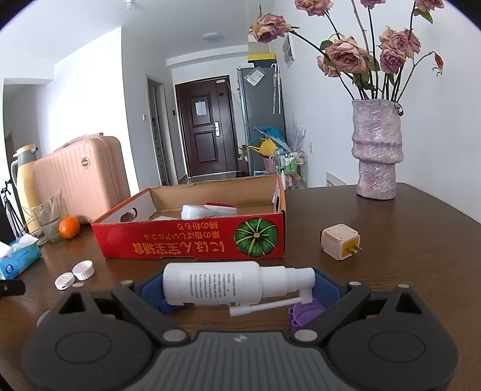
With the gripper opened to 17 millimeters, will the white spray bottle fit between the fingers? No.
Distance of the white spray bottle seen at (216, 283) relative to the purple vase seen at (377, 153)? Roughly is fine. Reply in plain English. Straight-line distance, the purple vase to the white spray bottle: 473 millimeters.
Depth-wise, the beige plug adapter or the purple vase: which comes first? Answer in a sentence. From the camera's viewpoint, the closer of the beige plug adapter and the purple vase is the beige plug adapter.
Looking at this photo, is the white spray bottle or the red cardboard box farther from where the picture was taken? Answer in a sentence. Seen from the camera, of the white spray bottle and the red cardboard box the further one is the red cardboard box.
